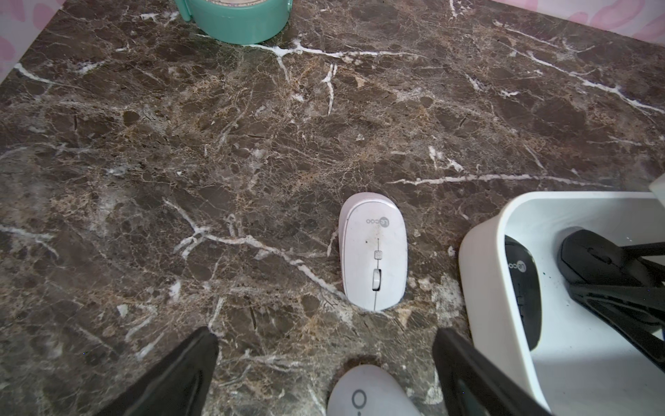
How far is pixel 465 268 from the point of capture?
20.7 cm

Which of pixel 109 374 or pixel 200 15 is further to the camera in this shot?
pixel 200 15

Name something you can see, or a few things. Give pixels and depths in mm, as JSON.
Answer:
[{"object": "white mouse", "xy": [374, 252], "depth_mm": 192}]

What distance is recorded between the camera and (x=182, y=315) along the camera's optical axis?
0.188 m

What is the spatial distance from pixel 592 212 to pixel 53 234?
467 millimetres

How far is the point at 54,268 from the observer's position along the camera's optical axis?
188mm

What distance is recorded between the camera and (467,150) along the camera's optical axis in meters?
0.268

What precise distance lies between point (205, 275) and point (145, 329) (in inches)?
2.15

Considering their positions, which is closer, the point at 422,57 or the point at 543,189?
the point at 543,189

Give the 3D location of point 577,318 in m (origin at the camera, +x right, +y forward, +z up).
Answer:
(0.238, 0.219, -0.098)

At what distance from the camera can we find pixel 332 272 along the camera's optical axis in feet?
0.693

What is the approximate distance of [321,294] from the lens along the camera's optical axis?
0.205 meters

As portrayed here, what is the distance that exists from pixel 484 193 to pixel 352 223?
6.37 inches

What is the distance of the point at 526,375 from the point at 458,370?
105 mm

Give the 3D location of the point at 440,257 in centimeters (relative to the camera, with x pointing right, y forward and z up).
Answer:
(11.2, 22.6, -4.6)

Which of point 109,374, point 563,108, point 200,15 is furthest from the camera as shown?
point 563,108

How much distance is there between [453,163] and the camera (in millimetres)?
261

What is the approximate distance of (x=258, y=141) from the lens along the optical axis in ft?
0.798
